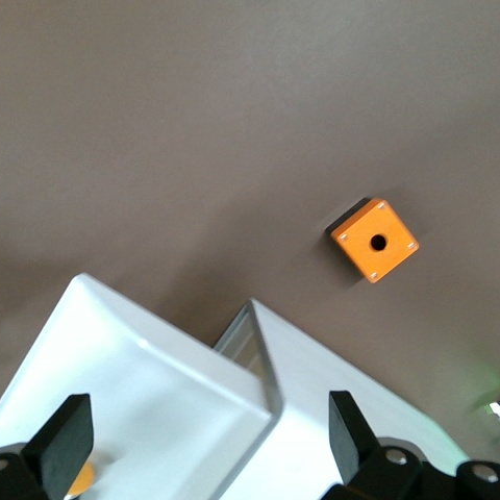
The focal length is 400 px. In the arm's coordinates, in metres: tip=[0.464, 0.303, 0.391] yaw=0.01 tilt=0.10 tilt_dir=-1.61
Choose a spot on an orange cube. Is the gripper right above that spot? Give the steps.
Orange cube: pixel (375, 241)
Going straight down, the gripper lands at: (227, 234)
Error right in the picture ≈ 0.185 m
Error up in the picture ≈ -0.001 m
Picture right, in the arm's axes = (cos(yaw), sin(yaw)) = (cos(0.01), sin(0.01)) = (1.000, 0.010)
Picture up, in the arm's axes = (-sin(yaw), cos(yaw)) = (-0.010, 1.000)
Move = error right * picture right + error up * picture up = 0.185 * (1.000, 0.010) + (-0.001) * (-0.010, 1.000) = (0.185, 0.001) m
Target = tip + move = (0.464, 0.303) + (0.185, 0.001) = (0.649, 0.304) m
Distance to move = sqrt(0.185^2 + 0.001^2) = 0.185 m
Lined up (within 0.02 m)? 0.185 >= 0.02, so no
